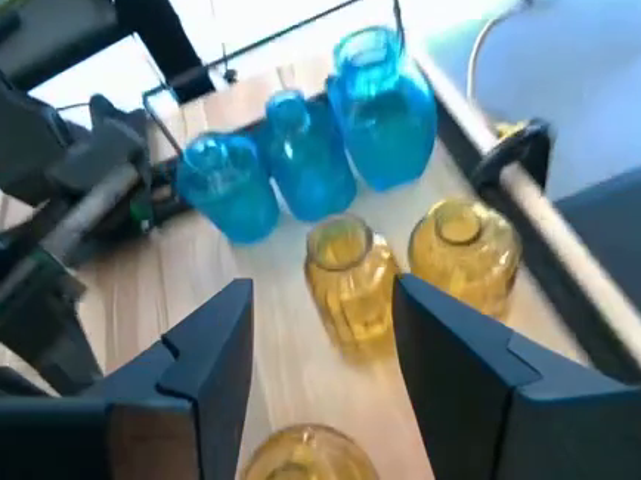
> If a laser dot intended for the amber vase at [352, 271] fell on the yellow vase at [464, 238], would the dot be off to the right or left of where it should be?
Right.
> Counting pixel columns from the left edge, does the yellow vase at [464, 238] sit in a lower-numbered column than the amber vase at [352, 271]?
No.
